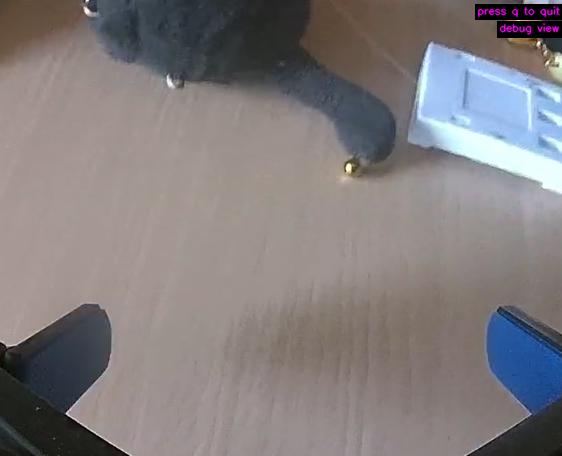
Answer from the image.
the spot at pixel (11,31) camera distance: 23.5 cm.
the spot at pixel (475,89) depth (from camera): 22.2 cm.
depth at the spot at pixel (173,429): 16.2 cm.
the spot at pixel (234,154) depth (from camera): 21.5 cm.
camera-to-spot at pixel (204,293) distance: 18.6 cm.
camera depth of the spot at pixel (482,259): 20.4 cm.
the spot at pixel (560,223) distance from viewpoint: 21.6 cm.
